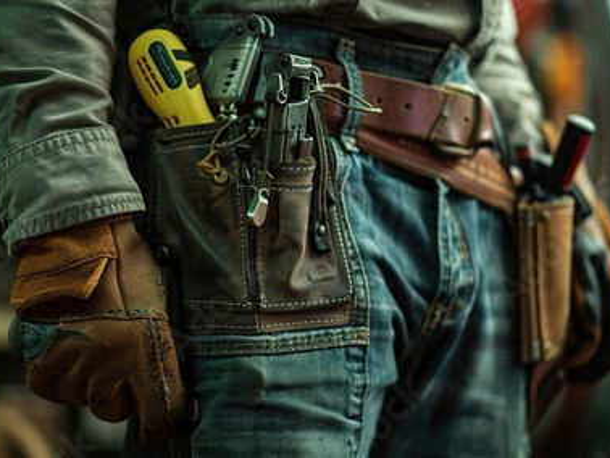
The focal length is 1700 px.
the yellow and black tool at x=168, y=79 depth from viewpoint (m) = 1.3
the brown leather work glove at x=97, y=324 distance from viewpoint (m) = 1.3
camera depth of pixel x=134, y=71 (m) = 1.4
